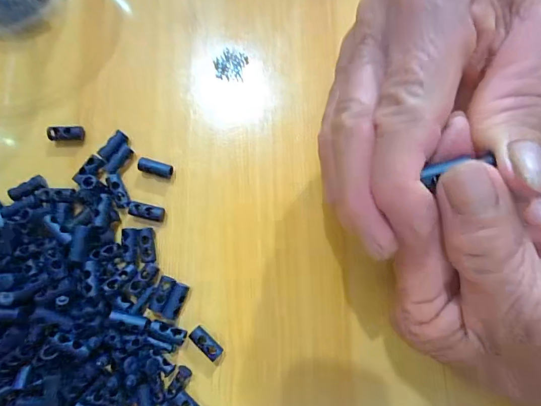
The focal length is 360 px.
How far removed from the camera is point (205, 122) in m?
0.213

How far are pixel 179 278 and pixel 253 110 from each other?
0.104 metres

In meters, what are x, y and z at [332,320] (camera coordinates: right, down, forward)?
(0.032, 0.061, 0.188)

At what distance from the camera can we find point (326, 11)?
22.6 cm

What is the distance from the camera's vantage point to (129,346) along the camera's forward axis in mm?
177

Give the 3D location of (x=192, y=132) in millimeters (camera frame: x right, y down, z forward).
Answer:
(-46, -41, 212)

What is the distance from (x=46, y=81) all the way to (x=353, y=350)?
23.2 centimetres

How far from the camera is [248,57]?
0.217m

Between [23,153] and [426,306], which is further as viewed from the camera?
[23,153]

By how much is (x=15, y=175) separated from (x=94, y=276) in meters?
0.081

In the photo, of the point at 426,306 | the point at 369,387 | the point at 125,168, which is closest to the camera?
the point at 426,306

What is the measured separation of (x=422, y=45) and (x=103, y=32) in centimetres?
19.4

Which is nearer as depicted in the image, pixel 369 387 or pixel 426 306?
pixel 426 306

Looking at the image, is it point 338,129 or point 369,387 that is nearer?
point 338,129

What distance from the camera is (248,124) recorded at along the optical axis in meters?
0.211

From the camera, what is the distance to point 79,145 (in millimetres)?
208

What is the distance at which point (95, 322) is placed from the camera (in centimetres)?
17.8

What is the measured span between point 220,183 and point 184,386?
10.6cm

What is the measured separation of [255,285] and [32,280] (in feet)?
0.365

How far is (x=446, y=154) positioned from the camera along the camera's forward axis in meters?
0.119

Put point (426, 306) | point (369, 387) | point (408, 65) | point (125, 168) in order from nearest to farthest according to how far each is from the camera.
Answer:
point (408, 65), point (426, 306), point (369, 387), point (125, 168)

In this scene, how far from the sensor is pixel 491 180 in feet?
0.357

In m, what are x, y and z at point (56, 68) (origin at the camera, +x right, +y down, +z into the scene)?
(-0.128, -0.081, 0.218)
